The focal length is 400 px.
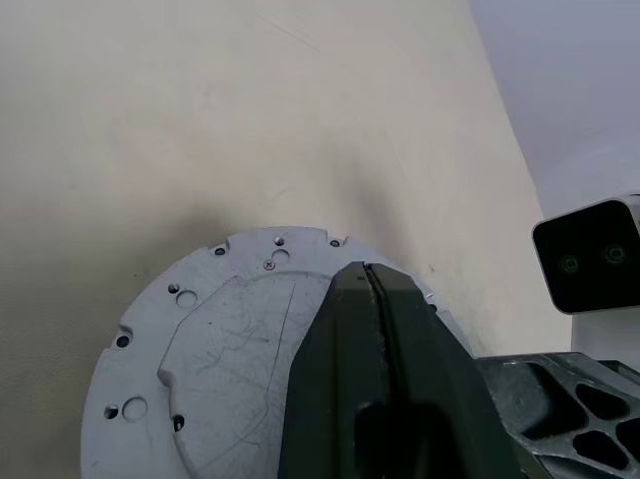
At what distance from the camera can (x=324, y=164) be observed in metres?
0.206

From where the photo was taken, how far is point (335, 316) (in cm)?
6.9

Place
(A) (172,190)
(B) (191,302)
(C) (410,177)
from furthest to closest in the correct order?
(C) (410,177), (A) (172,190), (B) (191,302)

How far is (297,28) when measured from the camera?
228mm

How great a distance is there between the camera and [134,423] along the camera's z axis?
0.254 feet

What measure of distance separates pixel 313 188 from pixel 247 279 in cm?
10.5

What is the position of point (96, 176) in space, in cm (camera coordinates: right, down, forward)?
(-7.1, -2.0, 12.5)

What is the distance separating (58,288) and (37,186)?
0.100 feet

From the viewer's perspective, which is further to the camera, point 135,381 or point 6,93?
point 6,93

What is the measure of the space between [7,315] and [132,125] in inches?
2.85

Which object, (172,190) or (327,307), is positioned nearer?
(327,307)

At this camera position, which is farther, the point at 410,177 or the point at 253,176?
the point at 410,177

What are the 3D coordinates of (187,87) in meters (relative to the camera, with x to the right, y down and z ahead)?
(-0.053, -0.061, 0.160)

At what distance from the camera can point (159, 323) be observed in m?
0.087

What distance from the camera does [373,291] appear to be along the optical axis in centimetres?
7.7

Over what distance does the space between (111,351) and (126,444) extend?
1.9cm

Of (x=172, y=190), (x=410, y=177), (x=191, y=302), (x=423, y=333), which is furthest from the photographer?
(x=410, y=177)

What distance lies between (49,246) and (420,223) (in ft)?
0.664

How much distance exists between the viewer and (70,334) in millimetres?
108

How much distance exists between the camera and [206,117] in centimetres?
16.2

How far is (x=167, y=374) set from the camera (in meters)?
0.083

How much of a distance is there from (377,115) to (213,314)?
209 mm

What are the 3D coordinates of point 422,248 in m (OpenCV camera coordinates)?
(0.063, 0.006, 0.248)
